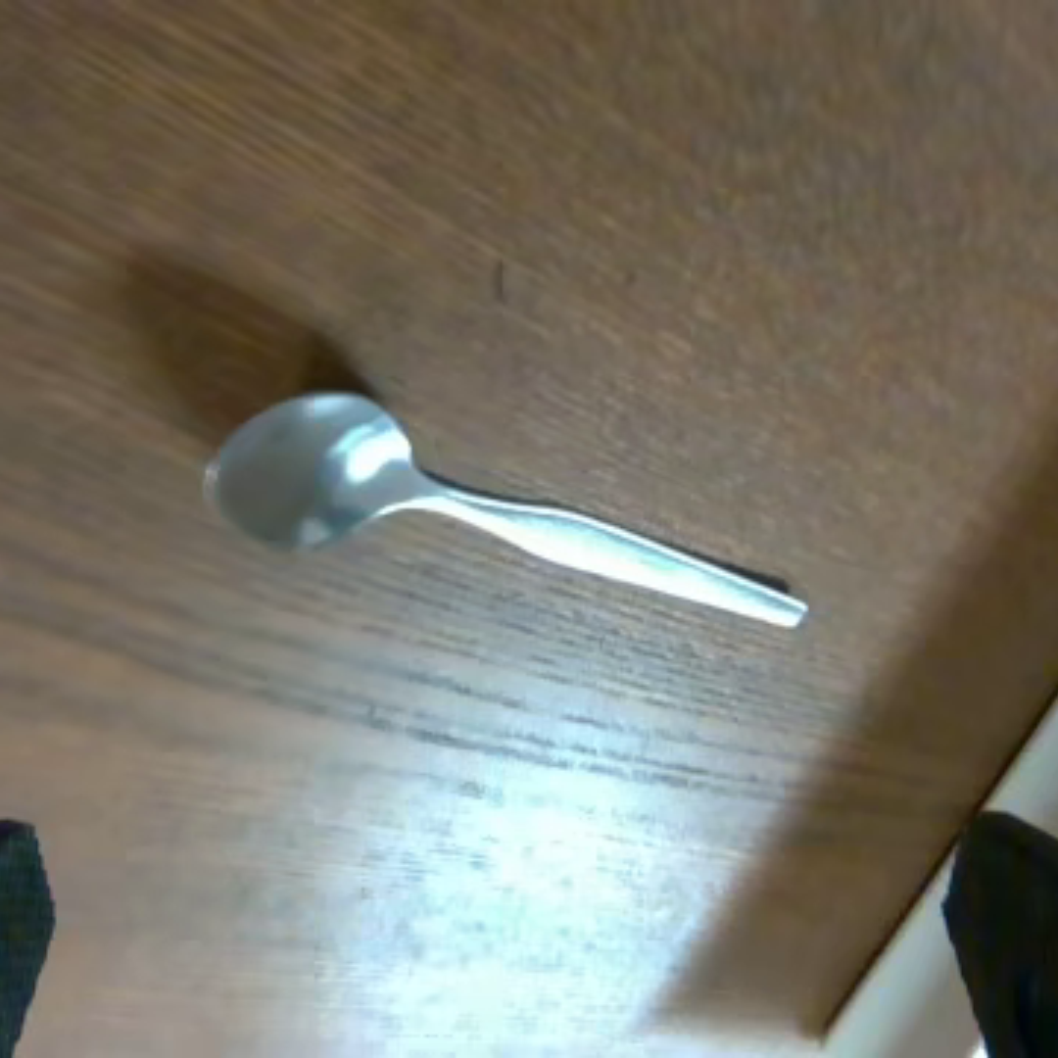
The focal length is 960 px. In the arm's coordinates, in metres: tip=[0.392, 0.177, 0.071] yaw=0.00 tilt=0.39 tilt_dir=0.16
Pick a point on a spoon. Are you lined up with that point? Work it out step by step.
Spoon: pixel (315, 471)
Where the gripper would land: (321, 556)
Offset right in the picture ~ -0.001 m
Offset up in the picture ~ 0.017 m
Picture right, in the arm's axes = (cos(yaw), sin(yaw)) = (cos(0.00), sin(0.00)) = (1.000, 0.000)
Picture up, in the arm's axes = (-sin(yaw), cos(yaw)) = (0.000, 1.000)
Move = offset right * picture right + offset up * picture up = -0.001 * (1.000, 0.000) + 0.017 * (0.000, 1.000) = (-0.001, 0.017) m
Target = tip + move = (0.392, 0.177) + (-0.001, 0.017) = (0.391, 0.194) m
Length of the move = sqrt((-0.001)**2 + 0.017**2) = 0.017 m
Lined up (within 0.02 m)? 0.017 < 0.02, so yes
